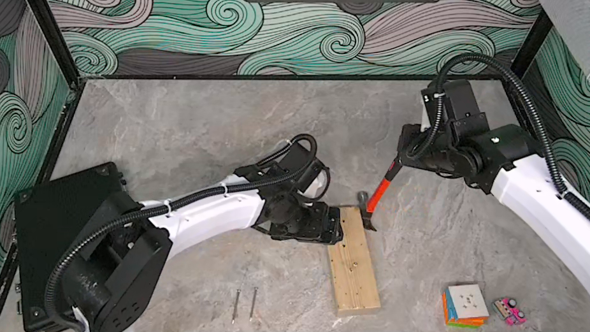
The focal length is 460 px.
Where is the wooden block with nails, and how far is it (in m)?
(356, 287), 0.842 m
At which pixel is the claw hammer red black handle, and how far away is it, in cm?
(368, 205), 94.1 cm
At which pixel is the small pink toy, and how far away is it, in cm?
(506, 307), 82.9 cm
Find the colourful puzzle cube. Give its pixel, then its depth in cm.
(462, 306), 80.3 cm
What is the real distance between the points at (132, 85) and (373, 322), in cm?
81.3
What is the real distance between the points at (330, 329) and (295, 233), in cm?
20.0
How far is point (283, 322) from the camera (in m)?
0.84
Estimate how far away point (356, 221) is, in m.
0.93
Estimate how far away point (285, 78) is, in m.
1.26
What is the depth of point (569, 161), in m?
1.05
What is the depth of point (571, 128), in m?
1.05
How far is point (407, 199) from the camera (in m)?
1.00
